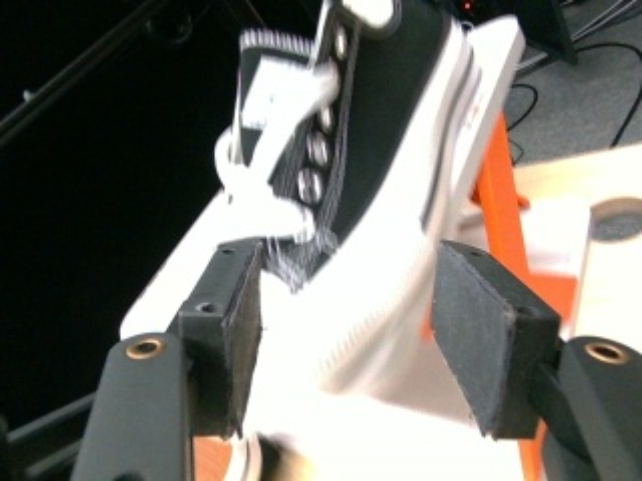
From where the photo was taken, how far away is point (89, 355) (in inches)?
44.34

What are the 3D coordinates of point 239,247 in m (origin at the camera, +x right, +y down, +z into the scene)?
(-0.018, 0.002, 0.097)

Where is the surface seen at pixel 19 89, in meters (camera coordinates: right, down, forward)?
(-0.708, -0.355, 0.987)

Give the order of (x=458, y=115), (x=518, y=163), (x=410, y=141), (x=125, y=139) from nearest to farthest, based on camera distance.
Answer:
(x=410, y=141)
(x=458, y=115)
(x=125, y=139)
(x=518, y=163)

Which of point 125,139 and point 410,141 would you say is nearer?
point 410,141

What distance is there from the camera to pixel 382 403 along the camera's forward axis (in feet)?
1.119

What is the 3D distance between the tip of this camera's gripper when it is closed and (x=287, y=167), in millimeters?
89

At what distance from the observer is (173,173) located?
4.233 feet

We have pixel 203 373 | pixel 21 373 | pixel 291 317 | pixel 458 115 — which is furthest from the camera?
pixel 21 373

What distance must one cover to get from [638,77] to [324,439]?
1.591 metres

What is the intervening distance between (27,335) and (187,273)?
3.200 ft

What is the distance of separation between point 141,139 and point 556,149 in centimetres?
127.7

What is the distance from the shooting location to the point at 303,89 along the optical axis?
193 mm

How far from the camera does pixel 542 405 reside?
7.2cm

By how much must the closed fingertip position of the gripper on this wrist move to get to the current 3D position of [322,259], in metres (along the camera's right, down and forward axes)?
(-0.004, 0.001, 0.063)

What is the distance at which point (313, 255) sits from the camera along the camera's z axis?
0.178 meters

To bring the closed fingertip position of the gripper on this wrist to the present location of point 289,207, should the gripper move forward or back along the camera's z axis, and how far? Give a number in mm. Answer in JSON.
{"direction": "forward", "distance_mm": 75}

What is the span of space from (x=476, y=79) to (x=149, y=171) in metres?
1.160

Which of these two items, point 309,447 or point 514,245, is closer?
point 514,245

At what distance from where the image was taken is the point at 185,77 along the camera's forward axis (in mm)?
1329

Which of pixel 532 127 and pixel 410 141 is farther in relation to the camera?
pixel 532 127

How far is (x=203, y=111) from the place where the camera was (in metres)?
1.370

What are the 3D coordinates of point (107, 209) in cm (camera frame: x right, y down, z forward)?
(-57.9, -8.4, 115.6)

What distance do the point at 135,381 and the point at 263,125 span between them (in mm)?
157

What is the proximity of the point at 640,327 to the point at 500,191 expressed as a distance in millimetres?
140

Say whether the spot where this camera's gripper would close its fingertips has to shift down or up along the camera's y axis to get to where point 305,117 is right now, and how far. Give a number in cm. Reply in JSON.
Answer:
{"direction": "up", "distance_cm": 6.1}

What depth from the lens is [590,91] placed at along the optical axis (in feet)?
4.888
